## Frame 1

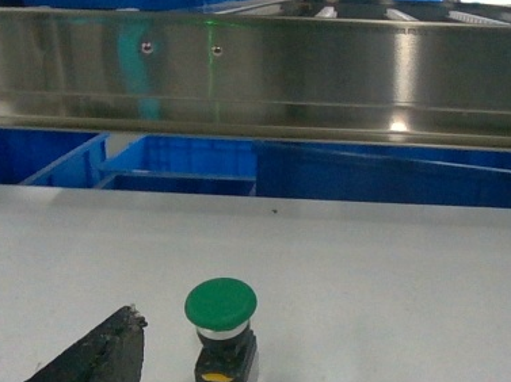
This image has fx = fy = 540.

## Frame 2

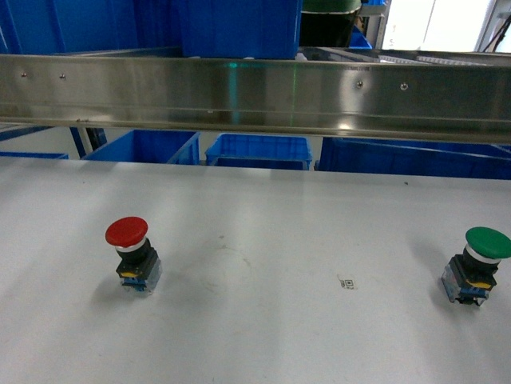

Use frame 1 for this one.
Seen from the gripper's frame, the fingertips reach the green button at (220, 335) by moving 6 centimetres to the left, 13 centimetres down and 13 centimetres forward.
